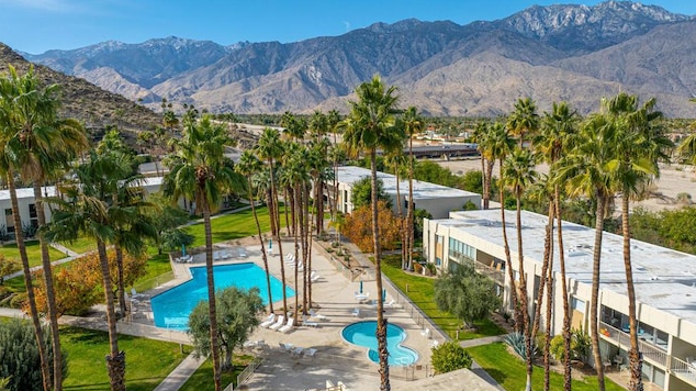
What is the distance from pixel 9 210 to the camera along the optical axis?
203ft

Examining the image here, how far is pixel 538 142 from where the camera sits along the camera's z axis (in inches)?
1146

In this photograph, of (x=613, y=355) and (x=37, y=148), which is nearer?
(x=37, y=148)

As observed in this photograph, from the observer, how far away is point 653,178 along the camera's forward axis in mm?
18824

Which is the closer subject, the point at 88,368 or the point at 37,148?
the point at 37,148

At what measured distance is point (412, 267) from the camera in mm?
48827

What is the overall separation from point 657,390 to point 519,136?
18908mm

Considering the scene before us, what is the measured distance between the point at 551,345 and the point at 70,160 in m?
27.8

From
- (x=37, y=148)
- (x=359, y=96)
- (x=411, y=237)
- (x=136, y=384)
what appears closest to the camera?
(x=37, y=148)

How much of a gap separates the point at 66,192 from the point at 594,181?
66.1 feet

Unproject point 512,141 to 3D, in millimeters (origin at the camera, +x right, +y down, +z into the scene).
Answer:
(12003, -3973, 35027)

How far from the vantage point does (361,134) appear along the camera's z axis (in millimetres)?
21142

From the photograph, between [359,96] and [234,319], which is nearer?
[359,96]

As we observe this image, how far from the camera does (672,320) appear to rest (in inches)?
937

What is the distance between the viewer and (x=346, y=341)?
3337 cm

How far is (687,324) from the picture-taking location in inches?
905

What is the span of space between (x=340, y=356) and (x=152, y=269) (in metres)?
27.9

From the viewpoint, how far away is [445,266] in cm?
4540

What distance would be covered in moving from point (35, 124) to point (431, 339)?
26687mm

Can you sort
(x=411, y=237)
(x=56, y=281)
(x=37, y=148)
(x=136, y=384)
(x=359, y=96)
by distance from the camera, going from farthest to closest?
1. (x=411, y=237)
2. (x=56, y=281)
3. (x=136, y=384)
4. (x=359, y=96)
5. (x=37, y=148)

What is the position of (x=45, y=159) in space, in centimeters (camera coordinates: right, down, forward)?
(-1130, -133, 1787)

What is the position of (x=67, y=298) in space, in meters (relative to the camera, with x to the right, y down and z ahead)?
(-19.96, 7.31, 34.02)

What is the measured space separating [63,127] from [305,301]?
23274mm
